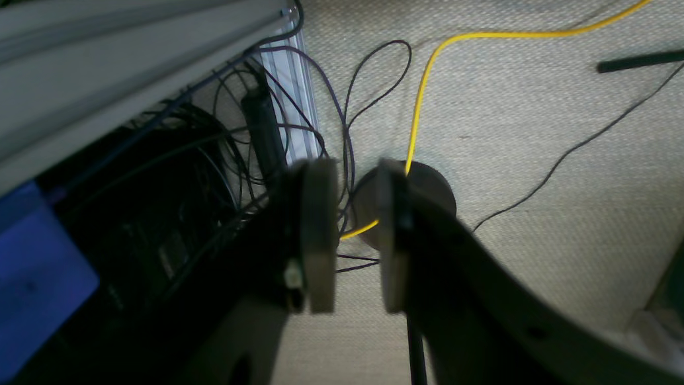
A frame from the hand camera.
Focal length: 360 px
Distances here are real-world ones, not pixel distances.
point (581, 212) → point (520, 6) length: 0.427 m
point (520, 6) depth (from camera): 0.536 m
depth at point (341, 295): 0.898 m
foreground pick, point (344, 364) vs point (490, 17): Point (490, 17)
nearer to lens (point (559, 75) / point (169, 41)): Point (169, 41)
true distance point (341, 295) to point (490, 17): 0.667 m
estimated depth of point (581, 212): 0.718 m
